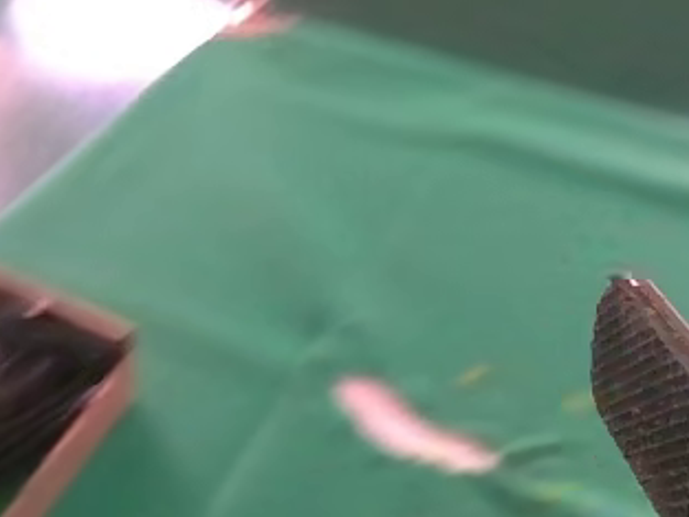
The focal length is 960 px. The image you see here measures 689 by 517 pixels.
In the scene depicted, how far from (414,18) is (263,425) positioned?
7.394 feet

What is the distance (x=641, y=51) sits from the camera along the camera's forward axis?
100.44 inches

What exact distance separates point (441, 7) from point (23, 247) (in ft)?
7.332

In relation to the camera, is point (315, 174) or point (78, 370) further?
point (315, 174)

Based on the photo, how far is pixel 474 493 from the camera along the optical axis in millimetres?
515

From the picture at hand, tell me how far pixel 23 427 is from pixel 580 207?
0.415 m

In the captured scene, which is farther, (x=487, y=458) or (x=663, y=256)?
(x=663, y=256)

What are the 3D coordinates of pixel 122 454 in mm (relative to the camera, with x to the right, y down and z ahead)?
(-120, 105, 505)

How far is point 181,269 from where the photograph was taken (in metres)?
0.618

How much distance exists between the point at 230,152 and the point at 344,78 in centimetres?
14.2

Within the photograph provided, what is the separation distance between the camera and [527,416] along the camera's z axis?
1.833 ft

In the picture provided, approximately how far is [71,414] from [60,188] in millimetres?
219

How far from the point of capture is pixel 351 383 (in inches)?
22.16

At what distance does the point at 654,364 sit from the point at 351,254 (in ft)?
1.656

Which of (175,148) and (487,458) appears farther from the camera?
(175,148)

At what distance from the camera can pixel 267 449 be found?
51.9 cm

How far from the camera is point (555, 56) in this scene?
8.264ft

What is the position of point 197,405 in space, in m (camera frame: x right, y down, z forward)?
(-0.084, 0.083, 0.536)

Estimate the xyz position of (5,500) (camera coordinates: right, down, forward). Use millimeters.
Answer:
(-175, 125, 477)

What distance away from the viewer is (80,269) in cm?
60.5

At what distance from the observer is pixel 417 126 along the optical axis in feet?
2.496
